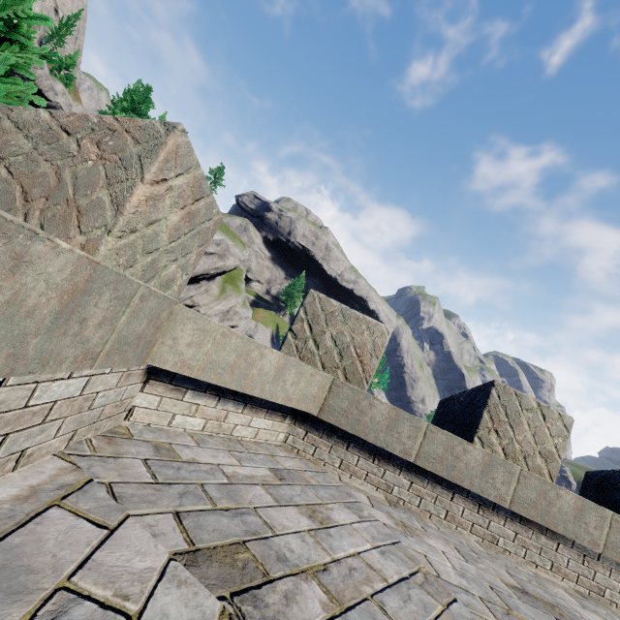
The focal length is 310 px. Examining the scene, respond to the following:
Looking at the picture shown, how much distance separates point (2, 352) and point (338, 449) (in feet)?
11.9

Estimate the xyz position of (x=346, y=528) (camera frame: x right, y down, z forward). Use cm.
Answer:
(29, 175, 248)

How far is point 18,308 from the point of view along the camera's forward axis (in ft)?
3.45

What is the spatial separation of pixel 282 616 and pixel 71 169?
2.54 m

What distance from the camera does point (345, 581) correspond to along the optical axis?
1847 mm

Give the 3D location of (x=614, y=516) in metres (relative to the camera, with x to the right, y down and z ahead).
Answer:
(3.95, 2.68, 4.02)

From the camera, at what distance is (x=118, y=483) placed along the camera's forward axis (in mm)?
1699

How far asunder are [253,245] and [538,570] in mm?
76757

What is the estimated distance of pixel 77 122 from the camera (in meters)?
1.83

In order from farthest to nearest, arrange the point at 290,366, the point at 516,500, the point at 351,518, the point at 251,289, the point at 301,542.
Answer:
the point at 251,289, the point at 516,500, the point at 290,366, the point at 351,518, the point at 301,542

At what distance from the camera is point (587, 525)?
3.98 metres

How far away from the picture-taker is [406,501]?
3.93 m

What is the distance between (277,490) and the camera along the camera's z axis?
2582 millimetres

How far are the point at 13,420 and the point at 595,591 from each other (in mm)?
6339

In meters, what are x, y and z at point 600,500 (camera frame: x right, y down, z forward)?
(4.92, 3.23, 5.25)

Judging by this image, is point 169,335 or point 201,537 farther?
point 169,335

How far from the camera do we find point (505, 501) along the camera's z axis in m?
3.92

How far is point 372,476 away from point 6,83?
6207 mm

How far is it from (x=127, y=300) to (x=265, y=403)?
7.40ft

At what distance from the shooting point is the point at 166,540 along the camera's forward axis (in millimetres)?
1491

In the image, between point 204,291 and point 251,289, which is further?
point 251,289

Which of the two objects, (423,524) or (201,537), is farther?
(423,524)

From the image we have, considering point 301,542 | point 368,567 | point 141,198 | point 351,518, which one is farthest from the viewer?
point 351,518
